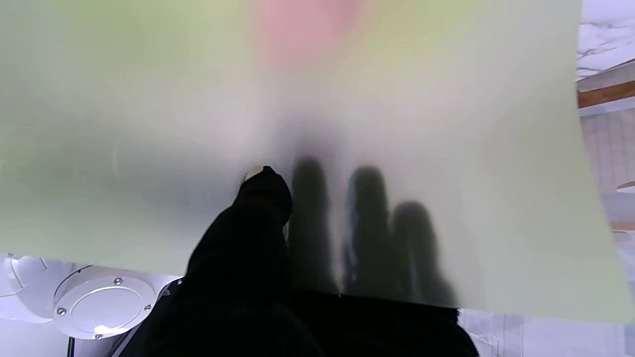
| the point at (62, 162) z-depth | 15 centimetres |
| the point at (87, 81) z-depth | 15 centimetres |
| the point at (469, 152) z-depth | 14 centimetres |
| the point at (115, 99) z-depth | 15 centimetres |
| the point at (95, 313) z-depth | 23 centimetres |
| the point at (55, 137) z-depth | 15 centimetres |
| the point at (62, 162) to the point at (95, 313) dist | 15 centimetres |
